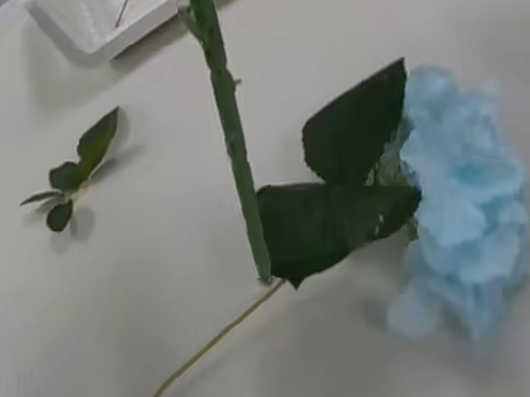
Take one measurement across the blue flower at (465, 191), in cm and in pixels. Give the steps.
Actual size ~ 12.6 cm
Endpoints: (456, 319), (473, 91)
Size in the image = sqrt((473 - 456)**2 + (319 - 91)**2) = 229 px
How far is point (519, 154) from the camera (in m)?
0.364
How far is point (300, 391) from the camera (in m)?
0.330
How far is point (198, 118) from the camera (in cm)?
53.0
